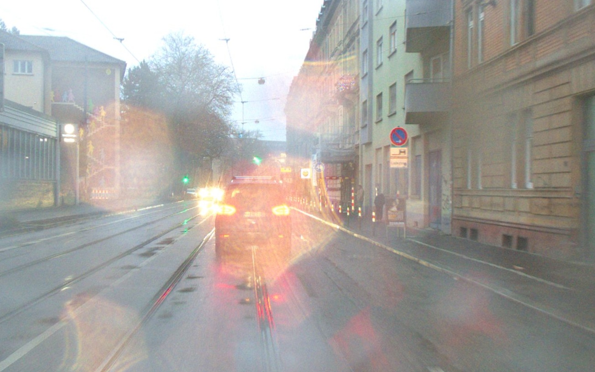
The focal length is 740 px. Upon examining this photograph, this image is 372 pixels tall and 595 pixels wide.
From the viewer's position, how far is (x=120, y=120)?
7751 cm

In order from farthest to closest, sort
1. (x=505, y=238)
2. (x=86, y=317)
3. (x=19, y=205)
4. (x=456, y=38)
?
(x=19, y=205)
(x=456, y=38)
(x=505, y=238)
(x=86, y=317)

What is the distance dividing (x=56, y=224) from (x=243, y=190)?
16.7 meters

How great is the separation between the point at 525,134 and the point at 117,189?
209 ft

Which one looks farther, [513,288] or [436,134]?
[436,134]

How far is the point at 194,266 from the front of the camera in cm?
1643

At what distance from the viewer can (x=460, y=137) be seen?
953 inches

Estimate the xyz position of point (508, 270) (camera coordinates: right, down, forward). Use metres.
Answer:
(4.01, 1.54, 14.25)

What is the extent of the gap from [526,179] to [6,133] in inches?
1168

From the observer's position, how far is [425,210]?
28889 millimetres

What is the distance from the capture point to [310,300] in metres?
10.6

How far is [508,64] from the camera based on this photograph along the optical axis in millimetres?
19941

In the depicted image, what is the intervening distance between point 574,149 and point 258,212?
8532 mm

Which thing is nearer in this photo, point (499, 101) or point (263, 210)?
point (263, 210)

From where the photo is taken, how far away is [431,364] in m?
6.84

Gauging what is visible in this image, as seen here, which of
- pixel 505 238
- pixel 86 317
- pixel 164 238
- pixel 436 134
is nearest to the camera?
pixel 86 317

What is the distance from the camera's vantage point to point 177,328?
8230mm

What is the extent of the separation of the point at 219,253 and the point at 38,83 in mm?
59629

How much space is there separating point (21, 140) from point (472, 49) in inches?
1127

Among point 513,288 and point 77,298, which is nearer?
point 77,298

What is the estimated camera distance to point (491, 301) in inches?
429

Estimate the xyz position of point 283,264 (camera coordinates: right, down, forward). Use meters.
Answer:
(-0.32, 1.69, 16.55)

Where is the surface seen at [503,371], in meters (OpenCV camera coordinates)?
(1.79, 1.53, 6.47)
